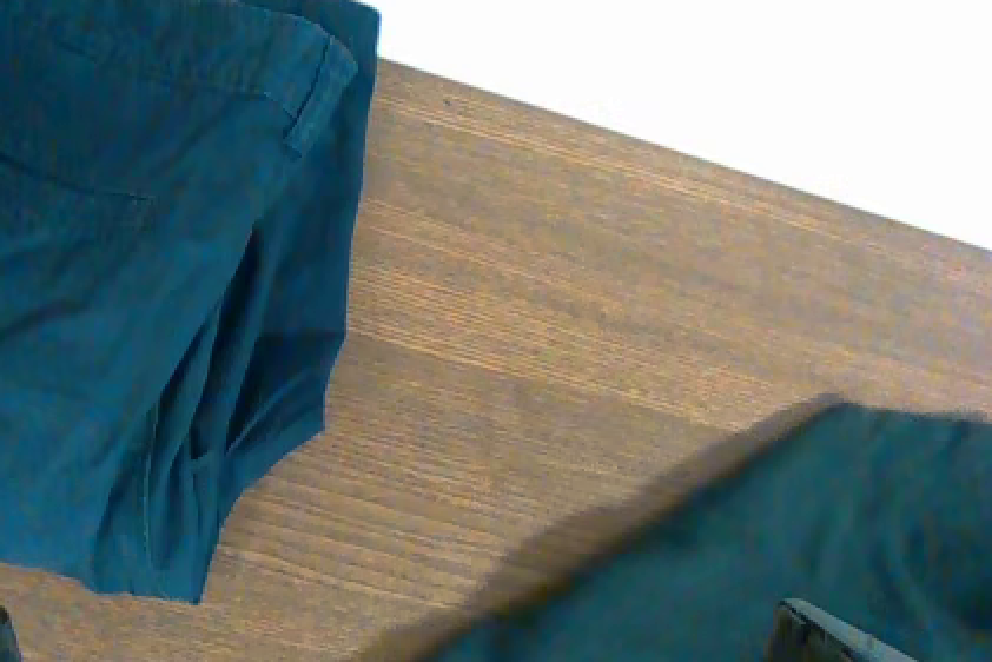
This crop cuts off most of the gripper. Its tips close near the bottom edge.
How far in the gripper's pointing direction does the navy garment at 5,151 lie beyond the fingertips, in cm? 22.1 centimetres
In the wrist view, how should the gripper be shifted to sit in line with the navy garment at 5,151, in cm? Left 14.7 centimetres / up 2.3 centimetres
